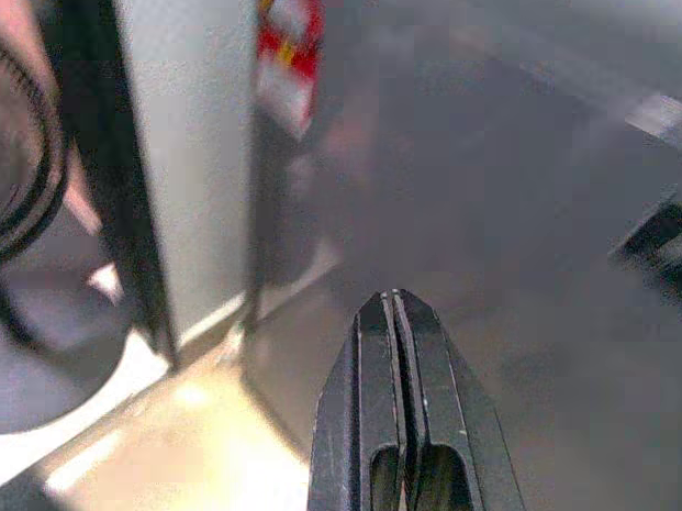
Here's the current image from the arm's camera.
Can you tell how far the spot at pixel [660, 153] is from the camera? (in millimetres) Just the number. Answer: 221
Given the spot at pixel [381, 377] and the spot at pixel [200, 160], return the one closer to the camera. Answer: spot at pixel [381, 377]
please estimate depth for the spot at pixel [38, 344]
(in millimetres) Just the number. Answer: 842
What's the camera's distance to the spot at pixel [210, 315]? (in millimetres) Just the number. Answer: 885
